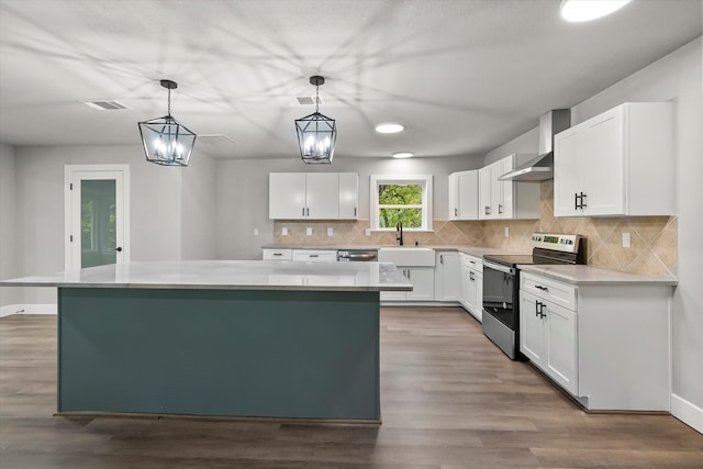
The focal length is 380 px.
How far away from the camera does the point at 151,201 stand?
5.21 metres

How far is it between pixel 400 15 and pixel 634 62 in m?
1.76

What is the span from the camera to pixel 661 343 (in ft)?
8.08

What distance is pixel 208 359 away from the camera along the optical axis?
2.46m

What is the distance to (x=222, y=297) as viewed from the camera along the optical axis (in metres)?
2.42

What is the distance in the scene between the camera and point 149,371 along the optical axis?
2.48 metres

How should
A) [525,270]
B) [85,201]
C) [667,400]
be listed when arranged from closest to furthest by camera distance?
[667,400] → [525,270] → [85,201]

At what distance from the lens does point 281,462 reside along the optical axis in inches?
78.4

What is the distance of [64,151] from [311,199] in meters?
3.46

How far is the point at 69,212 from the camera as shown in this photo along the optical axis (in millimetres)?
5262

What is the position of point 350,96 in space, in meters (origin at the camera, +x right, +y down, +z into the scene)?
(0.00, -1.17, 3.21)

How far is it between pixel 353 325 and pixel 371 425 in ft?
2.06

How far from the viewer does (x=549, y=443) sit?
2174mm

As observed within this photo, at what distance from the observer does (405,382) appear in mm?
2996

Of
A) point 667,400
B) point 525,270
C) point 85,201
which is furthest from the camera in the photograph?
point 85,201

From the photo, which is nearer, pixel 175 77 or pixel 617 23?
pixel 617 23

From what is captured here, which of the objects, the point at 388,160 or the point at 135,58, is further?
the point at 388,160

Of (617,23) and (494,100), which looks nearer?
(617,23)

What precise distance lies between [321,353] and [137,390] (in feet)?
4.07

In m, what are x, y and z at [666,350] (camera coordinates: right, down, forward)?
(2.04, 0.75, 2.46)

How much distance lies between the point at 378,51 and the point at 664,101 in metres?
1.92

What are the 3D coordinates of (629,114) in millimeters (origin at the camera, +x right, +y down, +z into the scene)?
(1811, -779, 2469)

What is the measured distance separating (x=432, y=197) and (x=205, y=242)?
366 centimetres
